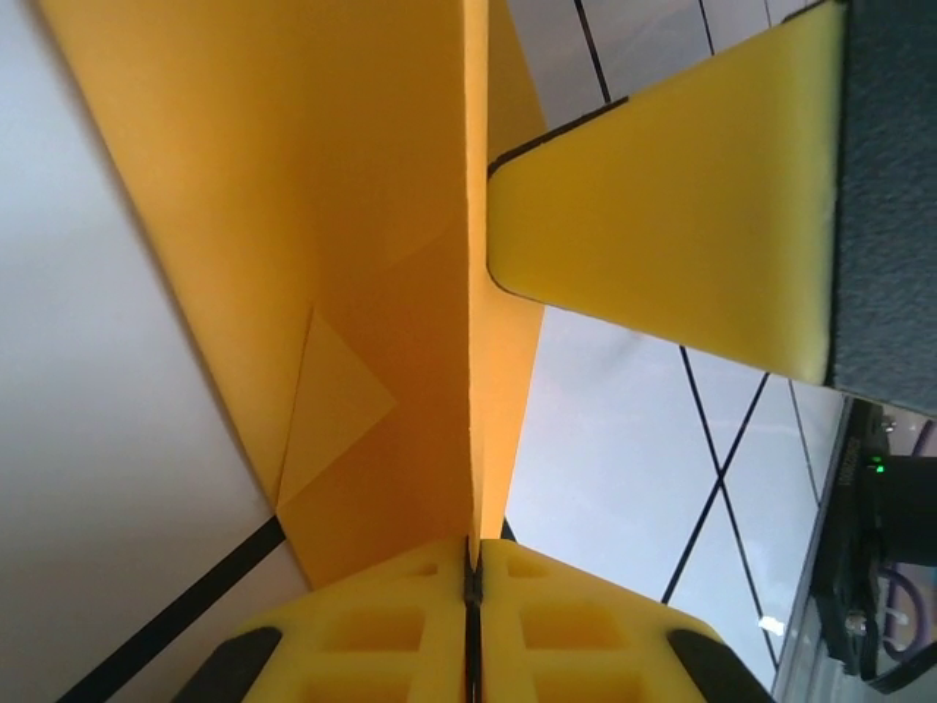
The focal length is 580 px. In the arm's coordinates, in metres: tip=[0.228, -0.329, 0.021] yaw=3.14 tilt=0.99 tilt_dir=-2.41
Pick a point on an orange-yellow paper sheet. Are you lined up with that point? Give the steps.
Orange-yellow paper sheet: at (300, 145)
Going straight down, the gripper lands at: (419, 554)
Error right in the picture: about -0.031 m
Error up in the picture: about 0.062 m
Picture right, in the arm's axes = (cos(yaw), sin(yaw)) = (cos(3.14), sin(3.14)) = (-1.000, 0.002)
Picture up, in the arm's axes = (-sin(yaw), cos(yaw)) = (-0.002, -1.000)
Move = error right * picture right + error up * picture up = -0.031 * (-1.000, 0.002) + 0.062 * (-0.002, -1.000) = (0.031, -0.062) m
New position = tip + move = (0.228, -0.329) + (0.031, -0.062) = (0.259, -0.391) m
Distance to move = sqrt(0.031^2 + (-0.062)^2) = 0.069 m
Lined up (within 0.02 m)? 0.069 >= 0.02, so no
